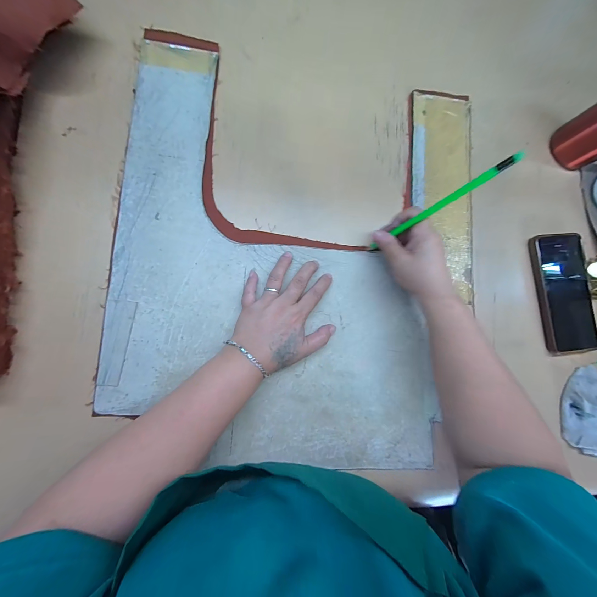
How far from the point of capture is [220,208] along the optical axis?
321mm

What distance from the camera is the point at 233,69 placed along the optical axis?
34.4 cm

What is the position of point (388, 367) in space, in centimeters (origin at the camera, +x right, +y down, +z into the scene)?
(11.7, 9.0, 33.2)

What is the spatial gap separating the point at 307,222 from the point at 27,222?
12.94 inches

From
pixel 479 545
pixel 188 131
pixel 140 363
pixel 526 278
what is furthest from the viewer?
pixel 526 278

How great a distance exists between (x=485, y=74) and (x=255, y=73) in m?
0.365

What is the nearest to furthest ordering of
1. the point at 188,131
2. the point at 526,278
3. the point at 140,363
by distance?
the point at 140,363 → the point at 188,131 → the point at 526,278

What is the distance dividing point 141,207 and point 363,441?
0.394 meters

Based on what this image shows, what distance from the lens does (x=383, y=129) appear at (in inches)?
14.36

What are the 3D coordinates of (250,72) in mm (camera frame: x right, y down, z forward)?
(-66, -306, 346)

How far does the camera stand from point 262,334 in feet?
0.919

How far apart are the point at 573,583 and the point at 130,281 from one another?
42.3 cm

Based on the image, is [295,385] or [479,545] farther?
[295,385]

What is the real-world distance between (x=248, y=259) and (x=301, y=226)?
82 millimetres

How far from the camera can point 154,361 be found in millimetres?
295

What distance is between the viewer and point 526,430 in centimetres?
23.8

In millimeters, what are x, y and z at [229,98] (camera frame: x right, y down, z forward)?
(-91, -264, 337)

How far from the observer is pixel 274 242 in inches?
13.05

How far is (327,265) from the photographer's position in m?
0.335

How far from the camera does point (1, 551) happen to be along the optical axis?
0.481 feet

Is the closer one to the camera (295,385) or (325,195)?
(295,385)

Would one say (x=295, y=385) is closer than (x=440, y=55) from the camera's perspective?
Yes

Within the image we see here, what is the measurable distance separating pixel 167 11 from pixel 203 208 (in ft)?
0.903
